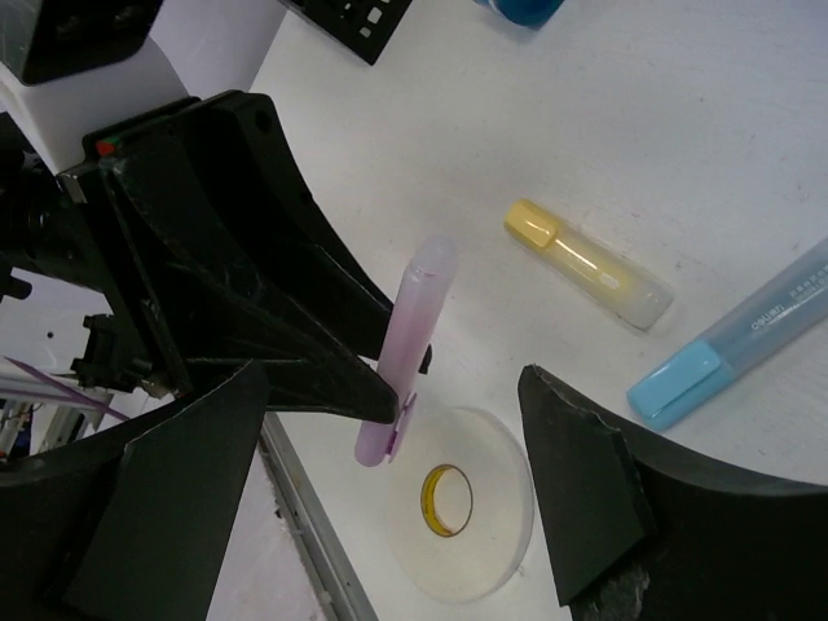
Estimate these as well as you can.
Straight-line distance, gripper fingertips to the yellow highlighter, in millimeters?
162
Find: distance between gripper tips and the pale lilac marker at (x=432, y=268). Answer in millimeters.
36
